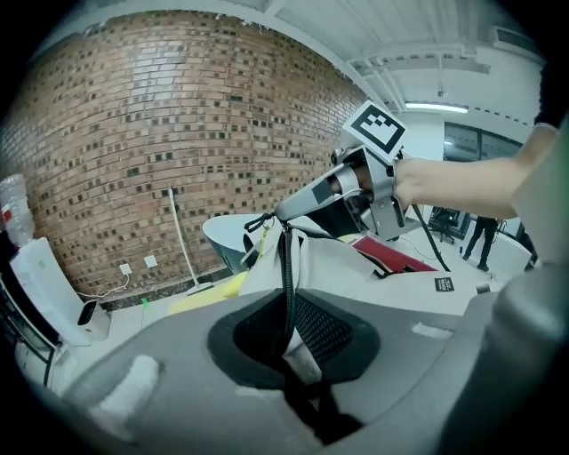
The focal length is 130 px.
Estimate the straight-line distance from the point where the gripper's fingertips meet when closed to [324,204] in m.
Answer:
0.093

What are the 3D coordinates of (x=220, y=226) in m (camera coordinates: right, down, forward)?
(-0.472, 0.010, 0.887)

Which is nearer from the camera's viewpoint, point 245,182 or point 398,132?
point 398,132

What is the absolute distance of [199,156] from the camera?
2.544 ft

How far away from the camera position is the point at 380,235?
0.472ft

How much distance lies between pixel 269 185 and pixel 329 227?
107.7cm

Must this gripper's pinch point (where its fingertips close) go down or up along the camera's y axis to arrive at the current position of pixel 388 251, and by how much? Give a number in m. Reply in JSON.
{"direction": "down", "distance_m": 0.040}

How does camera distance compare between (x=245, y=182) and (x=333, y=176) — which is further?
(x=245, y=182)

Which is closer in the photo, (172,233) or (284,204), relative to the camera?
(284,204)

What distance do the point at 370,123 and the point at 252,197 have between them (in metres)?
1.096

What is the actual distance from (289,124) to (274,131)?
189 millimetres

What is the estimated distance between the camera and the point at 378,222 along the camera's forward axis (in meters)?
0.142

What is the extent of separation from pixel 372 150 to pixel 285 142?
48.43 inches

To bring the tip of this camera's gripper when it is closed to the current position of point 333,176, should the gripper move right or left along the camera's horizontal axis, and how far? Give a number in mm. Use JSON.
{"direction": "right", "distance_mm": 46}

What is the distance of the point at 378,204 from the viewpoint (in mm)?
138

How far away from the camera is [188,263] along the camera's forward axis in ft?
2.870

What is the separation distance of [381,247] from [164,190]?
4.061 feet

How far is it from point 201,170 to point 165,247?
0.643 metres

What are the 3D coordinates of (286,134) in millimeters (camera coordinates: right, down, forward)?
(-4, -836, 1106)

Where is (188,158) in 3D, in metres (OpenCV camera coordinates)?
(-0.664, -0.449, 0.736)

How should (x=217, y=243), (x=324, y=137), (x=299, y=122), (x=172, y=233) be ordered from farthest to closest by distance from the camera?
(x=324, y=137), (x=299, y=122), (x=172, y=233), (x=217, y=243)

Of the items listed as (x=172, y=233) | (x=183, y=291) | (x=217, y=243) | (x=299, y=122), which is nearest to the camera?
(x=217, y=243)

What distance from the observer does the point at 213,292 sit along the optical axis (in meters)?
0.257

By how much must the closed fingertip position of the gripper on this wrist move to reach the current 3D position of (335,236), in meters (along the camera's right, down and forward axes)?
(0.070, -0.034, 0.098)

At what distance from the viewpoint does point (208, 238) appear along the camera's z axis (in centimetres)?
60.4

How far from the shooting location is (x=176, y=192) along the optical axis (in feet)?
2.492

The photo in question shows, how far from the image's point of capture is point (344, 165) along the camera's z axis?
0.458 ft
